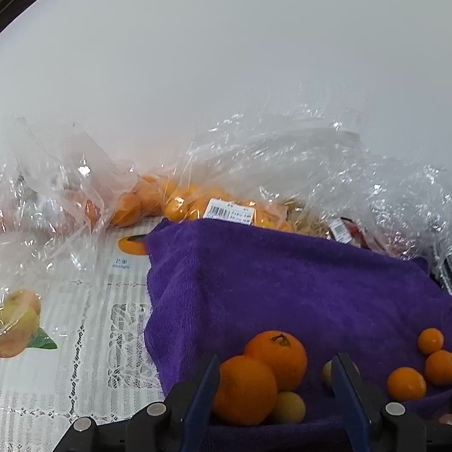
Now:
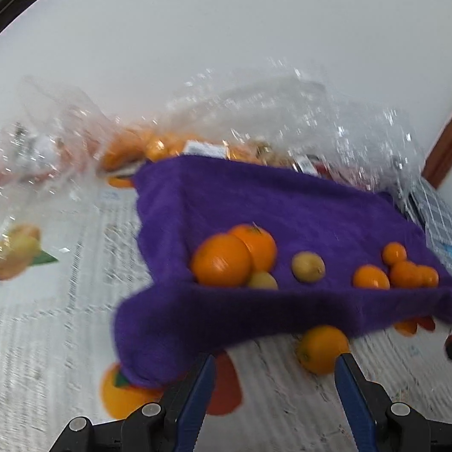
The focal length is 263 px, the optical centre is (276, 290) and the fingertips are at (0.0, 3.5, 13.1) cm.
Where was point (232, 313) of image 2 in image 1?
out of view
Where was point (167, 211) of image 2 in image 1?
[182, 302]
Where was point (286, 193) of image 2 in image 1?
[318, 266]
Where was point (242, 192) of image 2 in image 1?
[269, 266]
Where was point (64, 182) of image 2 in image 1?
[67, 244]
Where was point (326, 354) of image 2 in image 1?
out of view
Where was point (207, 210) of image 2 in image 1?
[227, 295]
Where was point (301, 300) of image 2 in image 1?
[331, 433]
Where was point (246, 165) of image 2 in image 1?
[274, 232]
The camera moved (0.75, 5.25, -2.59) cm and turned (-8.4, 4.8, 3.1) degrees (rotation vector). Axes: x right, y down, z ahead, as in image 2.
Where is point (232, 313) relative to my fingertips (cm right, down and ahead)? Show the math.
Match in image 1: out of view, so can't triangulate
Depth by eye: about 15.2 cm
Right of the camera = (x - centre x) * depth / focal length = (232 - 276) * 15.2 / 263 = -2.5 cm
Down from the camera = (y - centre y) * depth / focal length = (313 - 290) * 15.2 / 263 = 1.3 cm
Offset = (right, down, depth) - fingertips = (-2.5, 1.3, 15.2) - (0.0, 3.5, 13.1) = (-2.5, -2.2, 2.1) cm
Between the fingers? no
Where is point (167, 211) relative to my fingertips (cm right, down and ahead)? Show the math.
Match in image 1: (182, 302)
Lens distortion: too large to triangulate
Depth by eye: about 18.5 cm
Right of the camera: about -8.4 cm
Down from the camera: about -6.1 cm
Offset = (right, down, depth) - fingertips = (-8.4, -6.1, 18.5) - (0.0, 3.5, 13.1) = (-8.4, -9.6, 5.4) cm
Between the fingers? no
